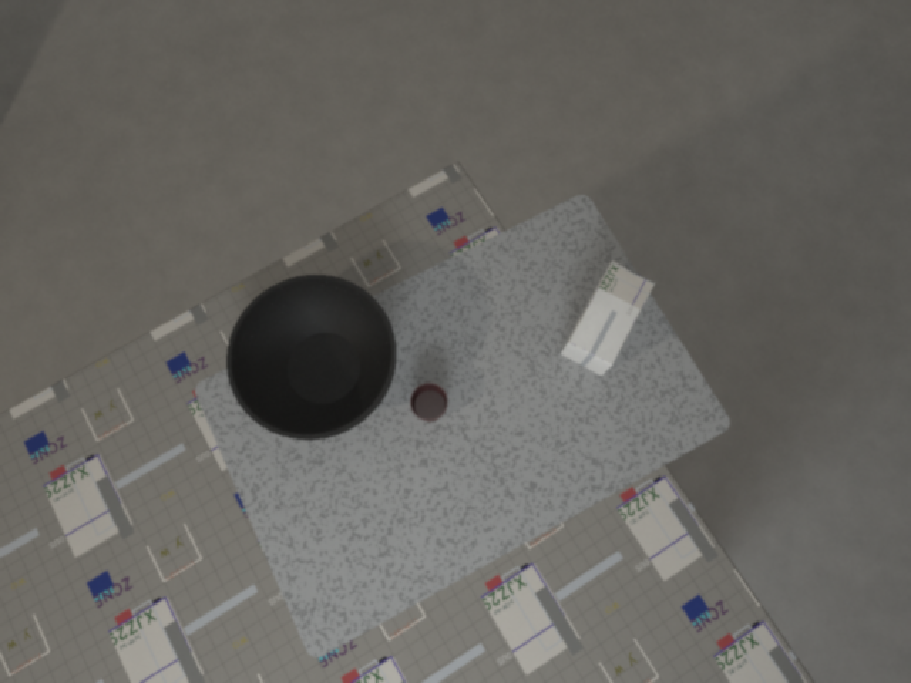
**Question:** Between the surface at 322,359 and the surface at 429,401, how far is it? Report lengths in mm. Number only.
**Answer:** 127

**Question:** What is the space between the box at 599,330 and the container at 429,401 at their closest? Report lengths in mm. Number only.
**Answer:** 136

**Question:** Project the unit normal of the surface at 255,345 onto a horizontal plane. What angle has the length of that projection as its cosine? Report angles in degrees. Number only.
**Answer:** 33

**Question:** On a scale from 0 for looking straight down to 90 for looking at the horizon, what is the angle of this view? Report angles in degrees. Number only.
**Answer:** 14

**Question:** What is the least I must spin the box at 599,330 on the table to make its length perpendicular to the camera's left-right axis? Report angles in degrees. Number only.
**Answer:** 30

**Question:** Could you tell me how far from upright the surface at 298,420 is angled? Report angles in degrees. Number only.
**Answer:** 40

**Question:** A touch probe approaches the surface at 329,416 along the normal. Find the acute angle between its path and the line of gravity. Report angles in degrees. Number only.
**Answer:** 44

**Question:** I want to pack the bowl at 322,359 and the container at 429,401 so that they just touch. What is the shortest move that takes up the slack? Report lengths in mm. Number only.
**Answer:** 28

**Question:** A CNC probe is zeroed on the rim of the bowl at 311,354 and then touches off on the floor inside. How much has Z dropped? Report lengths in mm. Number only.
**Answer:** 63

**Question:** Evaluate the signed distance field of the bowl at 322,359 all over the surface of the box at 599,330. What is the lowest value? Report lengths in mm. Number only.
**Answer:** 177

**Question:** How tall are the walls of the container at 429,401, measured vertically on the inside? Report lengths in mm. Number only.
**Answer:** 26

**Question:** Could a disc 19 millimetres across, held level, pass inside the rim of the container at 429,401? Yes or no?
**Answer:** yes

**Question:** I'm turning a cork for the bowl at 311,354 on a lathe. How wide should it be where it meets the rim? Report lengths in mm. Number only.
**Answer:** 161

